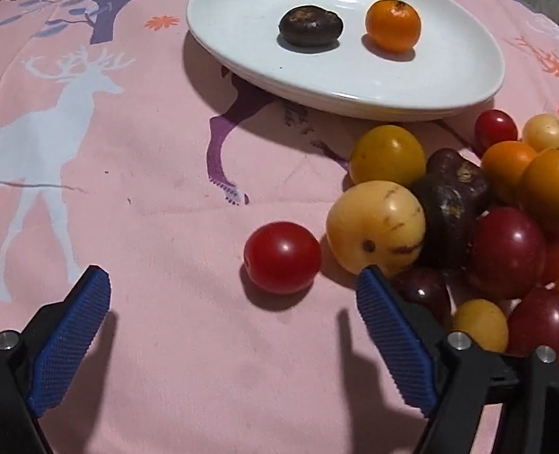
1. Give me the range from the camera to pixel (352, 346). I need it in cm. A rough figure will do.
About 13 cm from the camera.
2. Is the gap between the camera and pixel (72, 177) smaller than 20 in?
yes
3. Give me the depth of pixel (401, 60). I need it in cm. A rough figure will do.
It's 23 cm away.
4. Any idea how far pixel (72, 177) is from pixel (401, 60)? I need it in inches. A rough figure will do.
It's about 10 in.
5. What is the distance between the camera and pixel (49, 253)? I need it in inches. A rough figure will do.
It's roughly 6 in from the lens.
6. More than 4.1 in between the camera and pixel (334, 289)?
yes
